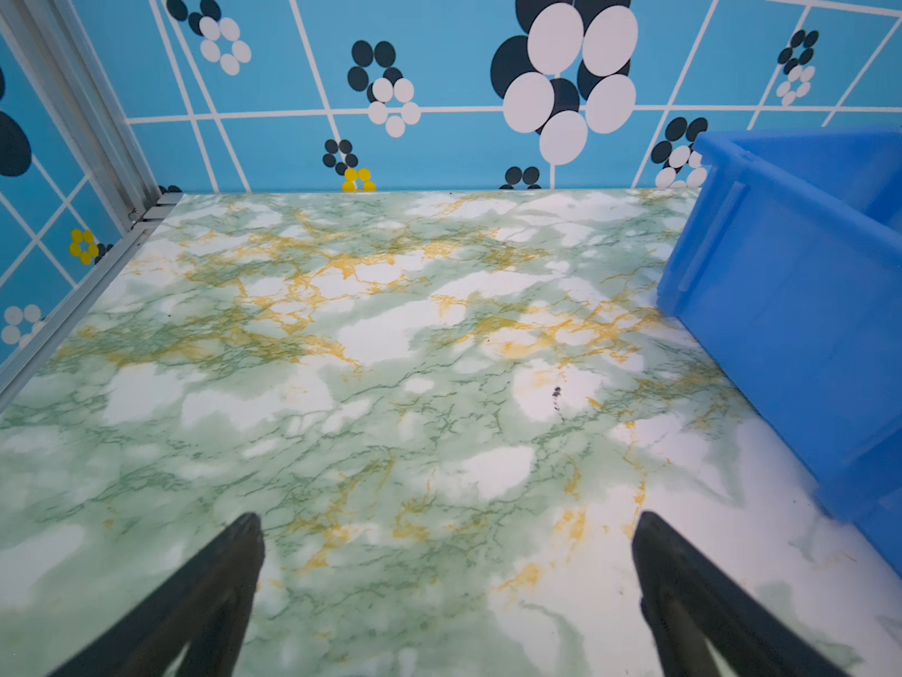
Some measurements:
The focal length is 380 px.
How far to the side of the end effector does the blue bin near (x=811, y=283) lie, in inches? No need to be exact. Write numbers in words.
Right by seven inches.
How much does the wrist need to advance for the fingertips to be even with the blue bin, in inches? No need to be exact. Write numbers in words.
Five inches.
